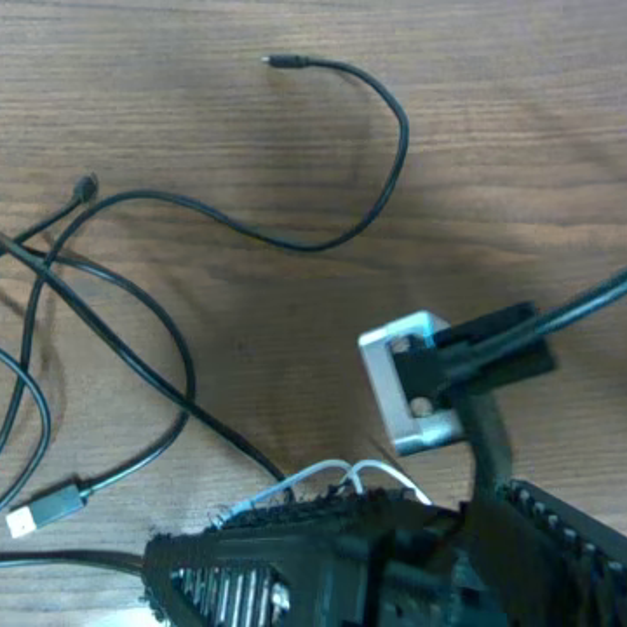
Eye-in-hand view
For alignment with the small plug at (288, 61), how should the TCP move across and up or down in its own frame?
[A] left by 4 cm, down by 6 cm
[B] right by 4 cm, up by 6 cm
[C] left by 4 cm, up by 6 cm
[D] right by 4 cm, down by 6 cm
[B] right by 4 cm, up by 6 cm
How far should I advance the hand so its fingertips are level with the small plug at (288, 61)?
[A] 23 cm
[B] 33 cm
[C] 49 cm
[B] 33 cm
